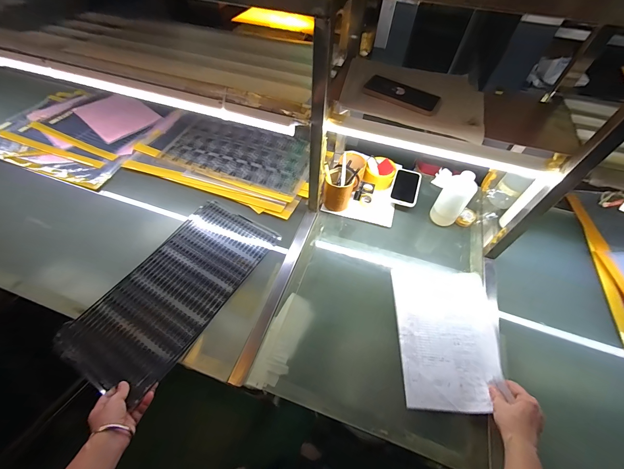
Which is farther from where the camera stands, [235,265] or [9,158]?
[9,158]

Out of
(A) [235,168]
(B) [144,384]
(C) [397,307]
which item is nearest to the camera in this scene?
(B) [144,384]

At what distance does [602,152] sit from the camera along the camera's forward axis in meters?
0.478

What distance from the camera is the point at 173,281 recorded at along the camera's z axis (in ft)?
2.269

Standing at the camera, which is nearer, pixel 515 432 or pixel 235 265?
pixel 515 432

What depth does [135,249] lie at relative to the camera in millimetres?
1109

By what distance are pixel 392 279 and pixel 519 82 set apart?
1551 mm

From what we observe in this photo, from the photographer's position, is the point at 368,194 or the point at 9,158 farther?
the point at 9,158

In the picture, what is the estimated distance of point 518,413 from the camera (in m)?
0.452

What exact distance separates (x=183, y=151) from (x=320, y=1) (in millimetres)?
726

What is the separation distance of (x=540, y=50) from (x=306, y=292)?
1709 millimetres

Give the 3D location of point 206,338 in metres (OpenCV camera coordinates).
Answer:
(-0.235, 0.231, 0.610)

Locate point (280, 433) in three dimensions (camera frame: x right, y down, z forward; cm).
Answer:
(-14.2, 88.6, 121.8)

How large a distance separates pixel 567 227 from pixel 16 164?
1869 millimetres

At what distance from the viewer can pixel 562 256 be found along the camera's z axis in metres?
0.865

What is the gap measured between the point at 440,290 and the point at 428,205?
0.291 metres

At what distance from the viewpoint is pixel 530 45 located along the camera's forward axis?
1361mm

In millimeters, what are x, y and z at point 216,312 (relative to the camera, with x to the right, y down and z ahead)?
(-226, 183, 646)

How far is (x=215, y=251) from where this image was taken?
2.430 ft

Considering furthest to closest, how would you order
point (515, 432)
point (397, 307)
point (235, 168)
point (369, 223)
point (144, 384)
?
point (235, 168) > point (369, 223) > point (397, 307) > point (144, 384) > point (515, 432)

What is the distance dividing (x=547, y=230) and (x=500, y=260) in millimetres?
176

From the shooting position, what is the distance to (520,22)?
1.294m

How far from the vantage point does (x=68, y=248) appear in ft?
3.326
